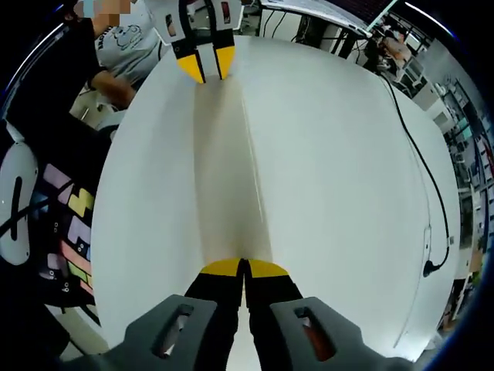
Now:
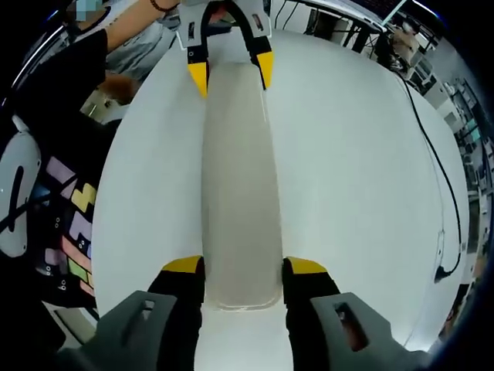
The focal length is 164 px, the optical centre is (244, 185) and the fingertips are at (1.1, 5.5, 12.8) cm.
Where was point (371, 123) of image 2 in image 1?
[353, 125]
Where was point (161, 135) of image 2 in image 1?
[157, 140]
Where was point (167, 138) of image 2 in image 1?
[162, 143]
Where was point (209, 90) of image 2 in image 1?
[201, 96]
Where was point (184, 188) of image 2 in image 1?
[179, 190]
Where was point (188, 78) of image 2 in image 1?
[182, 84]
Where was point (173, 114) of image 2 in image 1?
[168, 118]
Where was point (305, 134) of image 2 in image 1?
[286, 136]
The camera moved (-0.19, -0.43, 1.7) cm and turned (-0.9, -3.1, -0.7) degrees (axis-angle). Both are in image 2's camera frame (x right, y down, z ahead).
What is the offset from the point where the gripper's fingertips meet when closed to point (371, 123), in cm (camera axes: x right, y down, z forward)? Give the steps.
In image 1: (353, 125)
Lens distortion: too large to triangulate
Depth ≈ 17.2 cm
Right of the camera ≈ 18.4 cm
Down from the camera ≈ -9.0 cm
Offset = (right, down, depth) - fingertips = (18.4, -9.0, 17.2) - (1.1, 5.5, 12.8) = (17.3, -14.5, 4.4) cm
Between the fingers? no
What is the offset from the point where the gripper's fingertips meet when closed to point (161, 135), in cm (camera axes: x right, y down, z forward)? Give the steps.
In image 1: (157, 140)
Lens distortion: too large to triangulate
Depth ≈ 16.5 cm
Right of the camera ≈ -9.6 cm
Down from the camera ≈ -5.7 cm
Offset = (right, down, depth) - fingertips = (-9.6, -5.7, 16.5) - (1.1, 5.5, 12.8) = (-10.7, -11.2, 3.7) cm
Between the fingers? no
